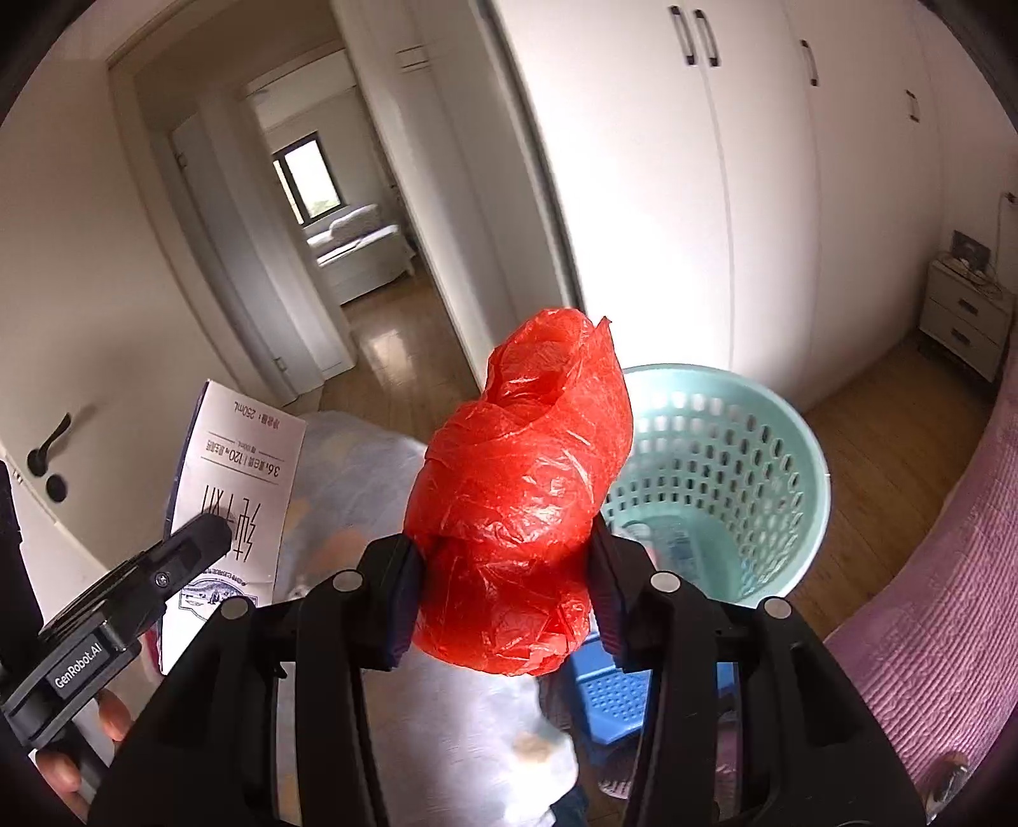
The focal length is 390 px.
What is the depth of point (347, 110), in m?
3.46
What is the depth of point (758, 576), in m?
0.30
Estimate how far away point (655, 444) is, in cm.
40.3
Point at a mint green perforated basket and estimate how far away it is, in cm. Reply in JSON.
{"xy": [751, 470], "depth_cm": 32.8}
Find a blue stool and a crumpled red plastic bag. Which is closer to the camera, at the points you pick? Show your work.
Blue stool: at (611, 699), depth: about 34.7 cm
Crumpled red plastic bag: at (522, 496), depth: about 8.4 cm
Comparison: 8.4 < 34.7
Closer: crumpled red plastic bag
